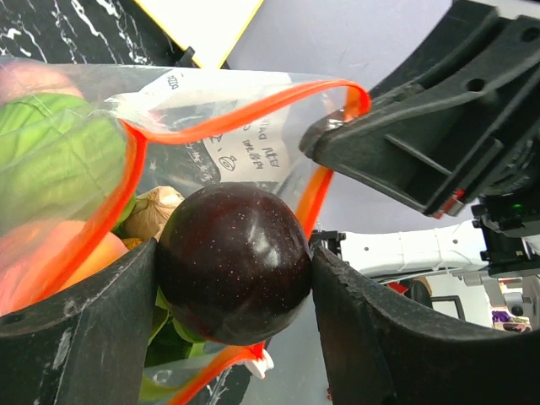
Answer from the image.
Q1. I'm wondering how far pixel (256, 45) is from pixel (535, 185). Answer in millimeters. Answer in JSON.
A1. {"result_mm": 580}

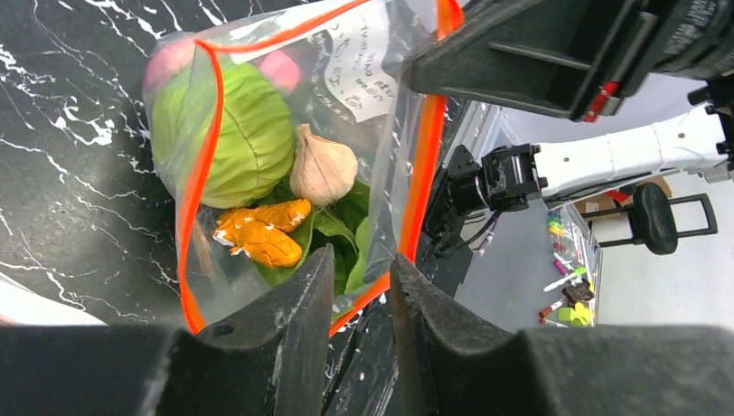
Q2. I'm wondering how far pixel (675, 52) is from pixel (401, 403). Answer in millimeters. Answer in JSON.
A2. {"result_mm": 430}

